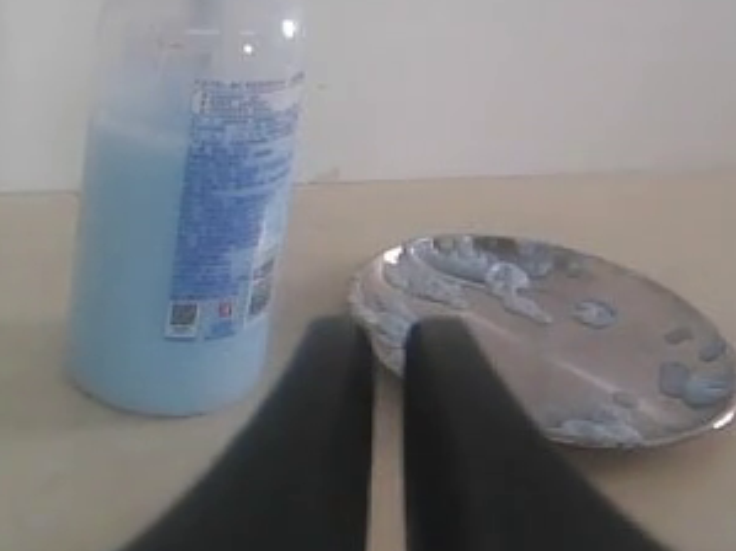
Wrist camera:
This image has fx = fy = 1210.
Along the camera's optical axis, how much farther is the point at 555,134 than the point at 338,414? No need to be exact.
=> 0.78 meters
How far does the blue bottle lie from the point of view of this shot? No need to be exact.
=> 0.50 meters
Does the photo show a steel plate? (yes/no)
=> Yes
